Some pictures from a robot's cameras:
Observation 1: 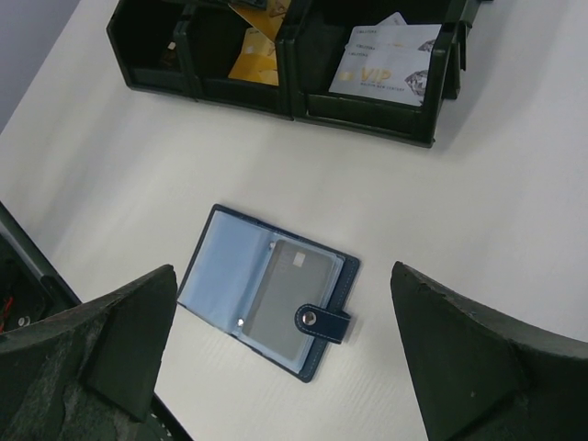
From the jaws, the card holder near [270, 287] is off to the left as seen in the photo.
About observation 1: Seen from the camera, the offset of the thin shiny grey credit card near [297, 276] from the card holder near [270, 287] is 22 millimeters to the right, 10 millimeters up and 7 millimeters back.
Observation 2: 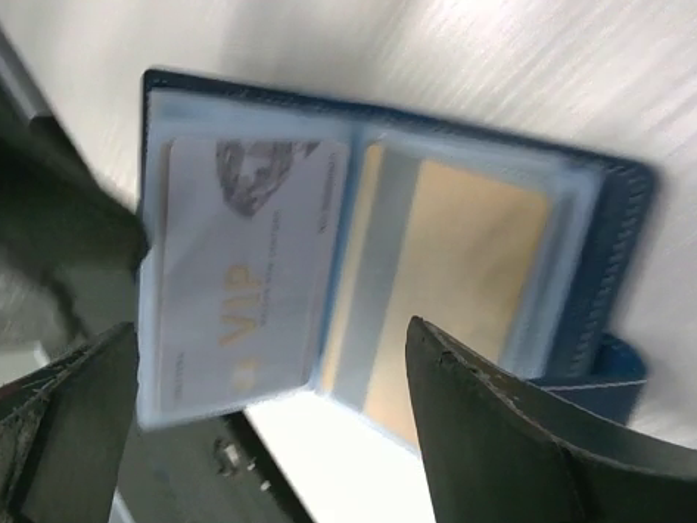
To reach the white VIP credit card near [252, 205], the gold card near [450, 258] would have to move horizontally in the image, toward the left.
